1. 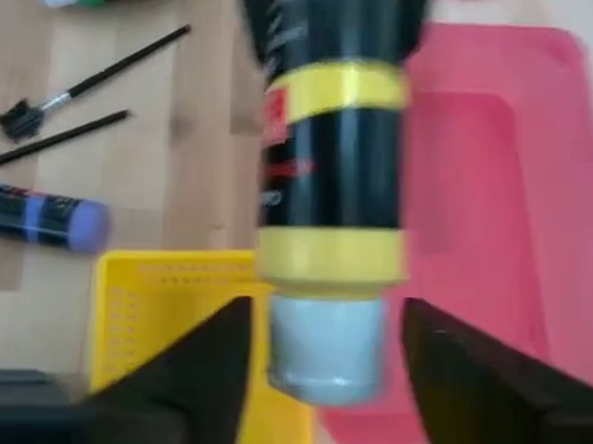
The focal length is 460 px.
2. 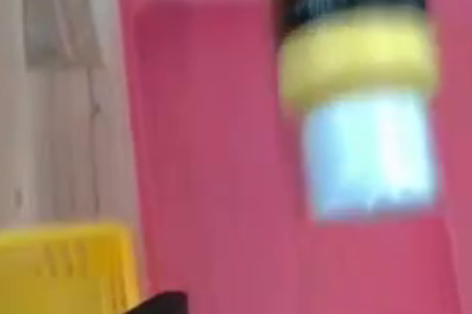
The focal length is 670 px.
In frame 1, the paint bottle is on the left.
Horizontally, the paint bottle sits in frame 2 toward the right.
